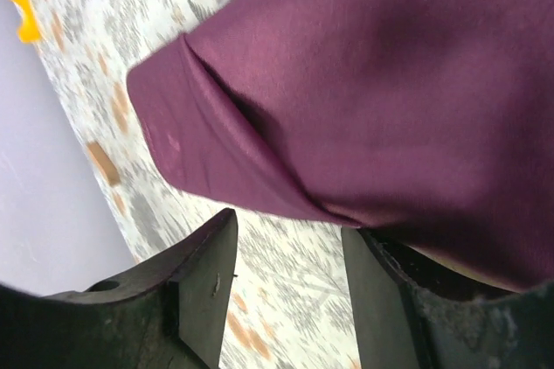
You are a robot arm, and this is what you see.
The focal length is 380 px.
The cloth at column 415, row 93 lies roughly 2.8 in from the fingertips.
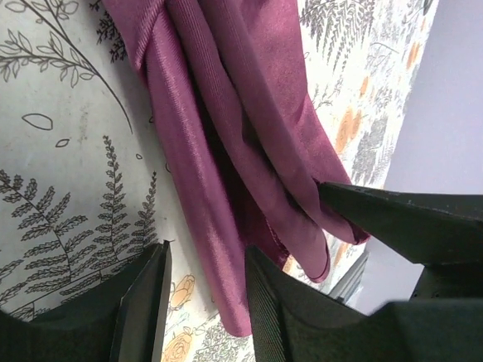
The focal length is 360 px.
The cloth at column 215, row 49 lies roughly 3.0 in from the fingertips.
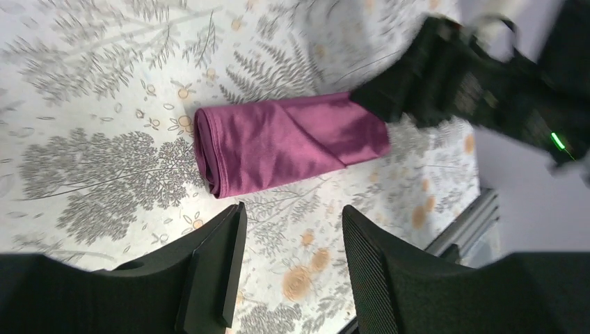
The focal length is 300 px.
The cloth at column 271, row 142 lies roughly 6.4 in from the fingertips.
